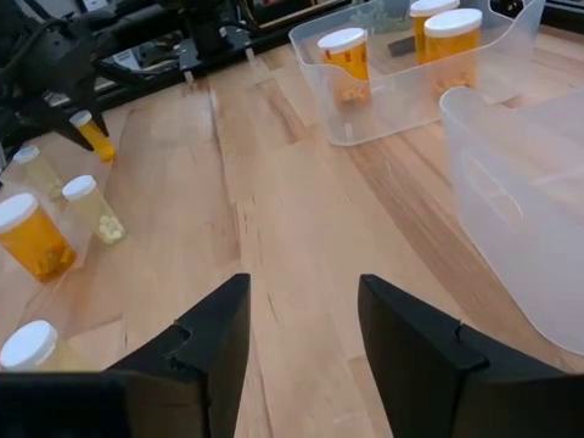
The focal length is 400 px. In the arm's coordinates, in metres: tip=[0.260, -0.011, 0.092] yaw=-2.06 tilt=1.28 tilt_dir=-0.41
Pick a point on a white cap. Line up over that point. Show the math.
White cap: pixel (27, 348)
Going straight down, the gripper lands: below the image
Gap right in the image ≈ -0.150 m
Gap up in the image ≈ 0.040 m
Image right, in the arm's axes = (cos(yaw), sin(yaw)) = (cos(-2.06), sin(-2.06)) = (-0.470, -0.883)
Image up, in the arm's axes = (-sin(yaw), cos(yaw)) = (0.883, -0.470)
Move = gap right × image right + gap up × image up = -0.150 × (-0.470, -0.883) + 0.040 × (0.883, -0.470) = (0.106, 0.114) m
Target = tip + move = (0.260, -0.011) + (0.106, 0.114) = (0.366, 0.103) m
Length of the move = √(0.106² + 0.114²) = 0.156 m
Lined up before moving (within 0.02 m)? 0.156 ≥ 0.02, so no
